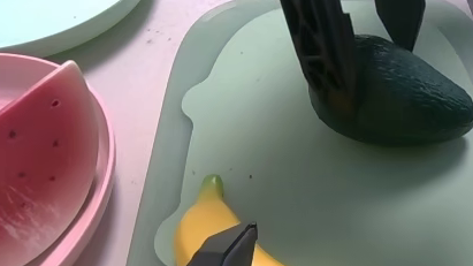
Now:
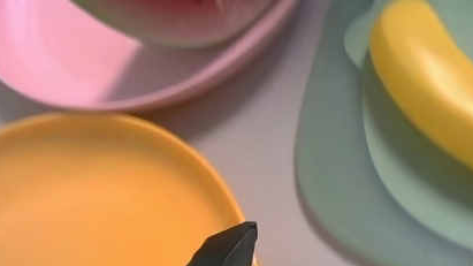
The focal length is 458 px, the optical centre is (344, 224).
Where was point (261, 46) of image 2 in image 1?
out of view
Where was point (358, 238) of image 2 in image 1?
out of view
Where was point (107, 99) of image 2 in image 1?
out of view
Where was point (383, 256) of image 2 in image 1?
out of view
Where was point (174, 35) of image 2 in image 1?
out of view
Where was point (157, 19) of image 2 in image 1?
out of view
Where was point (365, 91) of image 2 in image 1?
out of view
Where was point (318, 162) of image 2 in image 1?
out of view
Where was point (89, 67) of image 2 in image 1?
out of view
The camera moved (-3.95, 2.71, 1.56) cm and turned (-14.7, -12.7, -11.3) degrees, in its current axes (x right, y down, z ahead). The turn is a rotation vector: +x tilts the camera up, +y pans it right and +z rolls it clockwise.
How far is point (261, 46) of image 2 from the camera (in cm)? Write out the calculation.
Same point in image 1: out of view, so can't triangulate
Estimated depth ≈ 22.3 cm
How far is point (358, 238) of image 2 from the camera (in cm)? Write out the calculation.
Same point in image 1: out of view, so can't triangulate
Estimated depth ≈ 20.5 cm
